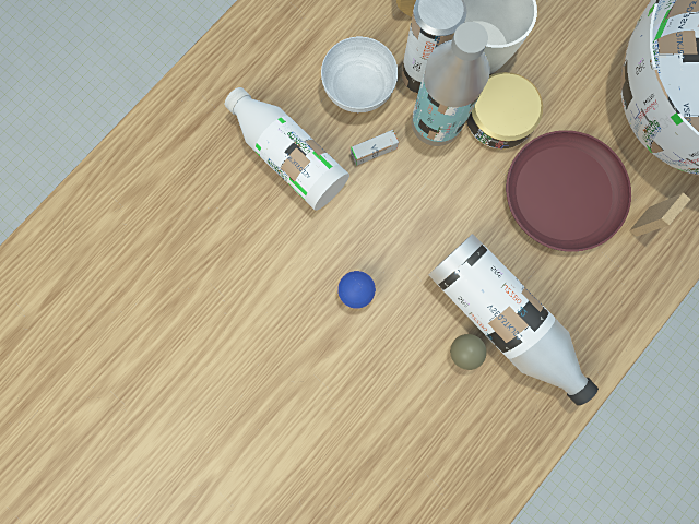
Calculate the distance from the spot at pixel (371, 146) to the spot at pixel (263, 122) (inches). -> About 5.0 inches
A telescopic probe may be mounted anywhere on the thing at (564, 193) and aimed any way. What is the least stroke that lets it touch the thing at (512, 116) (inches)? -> About 0.2 inches
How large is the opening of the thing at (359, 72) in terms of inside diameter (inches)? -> About 3.4 inches
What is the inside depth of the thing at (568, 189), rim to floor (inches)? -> About 0.5 inches
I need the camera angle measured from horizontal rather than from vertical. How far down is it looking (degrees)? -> About 82°
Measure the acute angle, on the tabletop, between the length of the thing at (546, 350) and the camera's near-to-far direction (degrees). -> About 42°
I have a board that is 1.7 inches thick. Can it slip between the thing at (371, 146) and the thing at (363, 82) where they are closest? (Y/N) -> N
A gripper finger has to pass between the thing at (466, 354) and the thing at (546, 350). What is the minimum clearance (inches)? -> About 0.3 inches
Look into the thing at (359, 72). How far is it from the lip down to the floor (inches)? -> About 1.3 inches
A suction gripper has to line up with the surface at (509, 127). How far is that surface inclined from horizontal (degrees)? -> About 0°
